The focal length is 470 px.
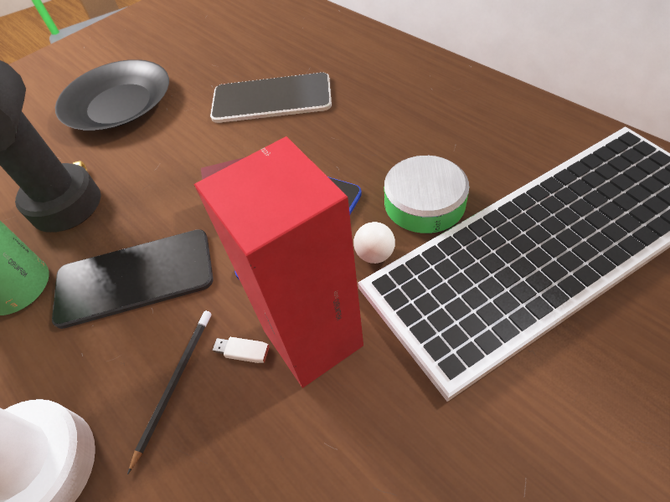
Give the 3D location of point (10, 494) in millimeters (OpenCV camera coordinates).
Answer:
(-229, 172, 333)

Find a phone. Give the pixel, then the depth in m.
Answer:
[131, 279], 0.473 m

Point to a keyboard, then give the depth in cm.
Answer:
(527, 261), 43.1 cm

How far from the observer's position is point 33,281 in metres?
0.464

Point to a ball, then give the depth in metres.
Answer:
[373,243], 0.436 metres

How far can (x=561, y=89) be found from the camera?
2.364ft

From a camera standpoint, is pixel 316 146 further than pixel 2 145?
Yes

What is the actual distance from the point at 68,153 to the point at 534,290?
58.1 centimetres

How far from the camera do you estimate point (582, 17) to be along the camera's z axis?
63.4 cm

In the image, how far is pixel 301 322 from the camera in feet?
1.056

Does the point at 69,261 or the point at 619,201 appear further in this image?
the point at 69,261

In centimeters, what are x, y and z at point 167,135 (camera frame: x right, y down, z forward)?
(-21.9, -15.0, 61.4)

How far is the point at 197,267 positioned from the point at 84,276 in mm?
118

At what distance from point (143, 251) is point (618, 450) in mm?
458

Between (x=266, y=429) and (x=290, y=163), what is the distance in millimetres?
223

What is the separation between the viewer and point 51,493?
1.104 feet

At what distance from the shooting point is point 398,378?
39.6 cm

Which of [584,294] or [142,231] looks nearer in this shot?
[584,294]

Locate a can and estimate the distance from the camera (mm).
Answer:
(425, 194), 466 mm

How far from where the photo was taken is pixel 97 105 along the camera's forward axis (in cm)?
66.1

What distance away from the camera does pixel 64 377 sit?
425 mm
